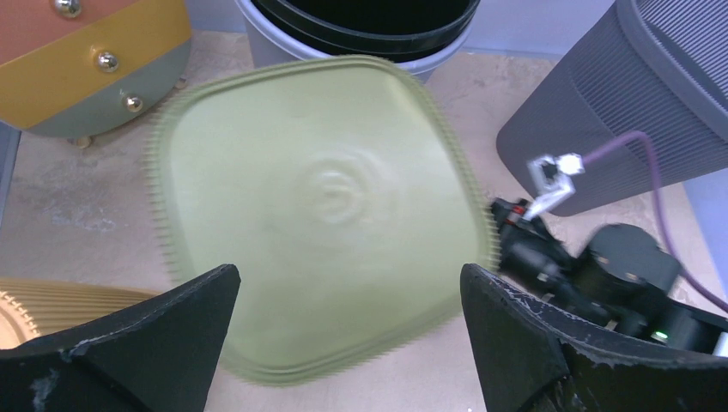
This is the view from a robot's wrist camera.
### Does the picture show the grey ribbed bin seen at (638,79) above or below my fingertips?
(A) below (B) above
B

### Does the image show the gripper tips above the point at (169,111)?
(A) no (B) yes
A

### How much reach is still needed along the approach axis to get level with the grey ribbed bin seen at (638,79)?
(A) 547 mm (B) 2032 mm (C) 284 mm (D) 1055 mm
C

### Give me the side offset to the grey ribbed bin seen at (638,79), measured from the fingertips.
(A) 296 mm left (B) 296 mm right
B

